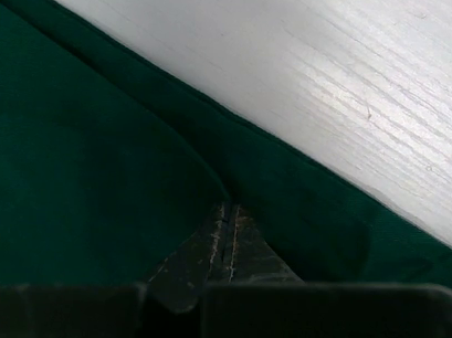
How far off are the gripper fingertips from the green cloth at pixel 64,162? Answer: 65 mm
